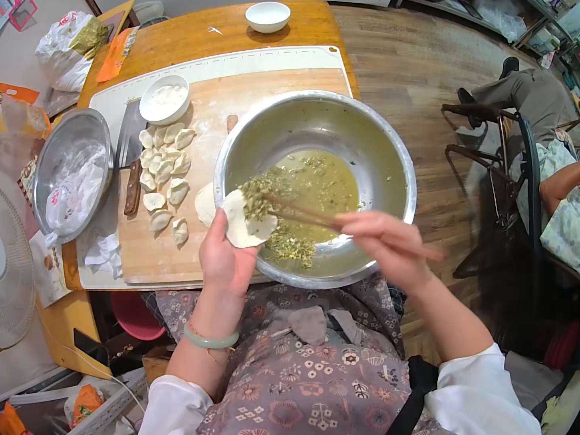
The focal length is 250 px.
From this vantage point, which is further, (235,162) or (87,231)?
(87,231)

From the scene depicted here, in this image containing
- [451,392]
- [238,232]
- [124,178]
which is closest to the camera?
[451,392]

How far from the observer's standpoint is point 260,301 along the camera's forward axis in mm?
455

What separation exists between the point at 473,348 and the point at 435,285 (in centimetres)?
11.8

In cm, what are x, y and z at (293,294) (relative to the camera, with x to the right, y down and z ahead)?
(0.7, 15.1, 47.2)

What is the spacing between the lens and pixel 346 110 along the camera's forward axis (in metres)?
0.428

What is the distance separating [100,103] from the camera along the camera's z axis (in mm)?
538

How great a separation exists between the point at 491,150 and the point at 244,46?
1.600 meters

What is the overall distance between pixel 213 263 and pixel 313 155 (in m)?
0.334

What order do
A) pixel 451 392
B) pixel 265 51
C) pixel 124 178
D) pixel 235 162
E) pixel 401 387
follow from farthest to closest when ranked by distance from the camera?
pixel 265 51
pixel 124 178
pixel 235 162
pixel 401 387
pixel 451 392

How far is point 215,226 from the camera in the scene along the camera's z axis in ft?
0.988

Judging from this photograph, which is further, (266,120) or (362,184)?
(362,184)

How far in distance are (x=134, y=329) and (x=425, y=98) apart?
6.018 ft

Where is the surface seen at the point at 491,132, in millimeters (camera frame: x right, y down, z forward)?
(1360, -579, 1178)

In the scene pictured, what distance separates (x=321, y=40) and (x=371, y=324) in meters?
0.752

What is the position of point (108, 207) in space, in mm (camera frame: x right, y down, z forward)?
(-469, -23, 508)

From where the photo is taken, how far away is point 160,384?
22.7 centimetres

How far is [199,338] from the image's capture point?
0.268 m

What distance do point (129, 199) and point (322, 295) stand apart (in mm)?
465

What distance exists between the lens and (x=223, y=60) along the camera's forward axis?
56.5 centimetres

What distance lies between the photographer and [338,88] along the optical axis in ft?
1.786

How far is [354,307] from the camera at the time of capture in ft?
1.446

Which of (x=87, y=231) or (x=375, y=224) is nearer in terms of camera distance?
(x=375, y=224)
